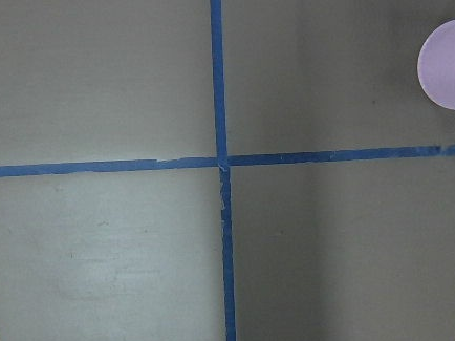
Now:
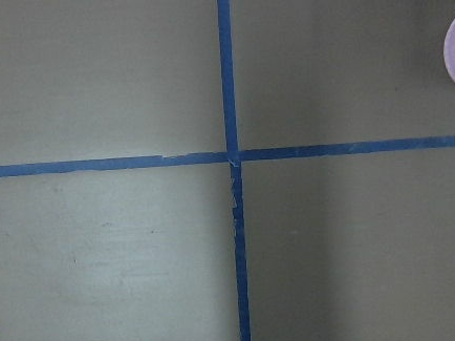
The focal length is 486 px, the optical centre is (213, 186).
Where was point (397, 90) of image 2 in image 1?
[375, 103]
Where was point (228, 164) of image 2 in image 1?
[217, 168]
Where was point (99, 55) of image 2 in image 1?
[100, 65]
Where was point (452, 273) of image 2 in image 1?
[426, 275]
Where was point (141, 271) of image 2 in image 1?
[134, 267]
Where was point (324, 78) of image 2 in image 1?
[307, 90]
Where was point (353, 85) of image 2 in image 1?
[334, 98]
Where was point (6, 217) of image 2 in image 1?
[9, 214]
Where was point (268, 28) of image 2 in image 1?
[257, 44]
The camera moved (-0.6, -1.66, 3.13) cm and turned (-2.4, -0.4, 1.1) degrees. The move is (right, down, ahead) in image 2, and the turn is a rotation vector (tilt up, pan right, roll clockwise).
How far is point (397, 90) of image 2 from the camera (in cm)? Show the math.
In image 1: (375, 103)
Lens distortion: small
Corrected for the turn = (375, 103) rotated by (2.4, 0.4, -1.1) degrees = (378, 78)
Disparity in x = 378 − 397 = -19 px
Pixels from centre = 378 − 213 = 165 px
Depth = (focal length × move right − pixels from centre × move ahead) ÷ disparity = (486 × (-0.6) − 165 × 3.13) ÷ (-19) = (-291.6 − 516.45) ÷ (-19) = -808.05 ÷ (-19) = 42.5 cm
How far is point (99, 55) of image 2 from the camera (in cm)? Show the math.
In image 1: (100, 65)
Lens distortion: small
Corrected for the turn = (100, 65) rotated by (2.4, 0.4, -1.1) degrees = (100, 46)
Disparity in y = 46 − 55 = -9 px, too small to triangulate
Depth by eye ≈ 41.1 cm
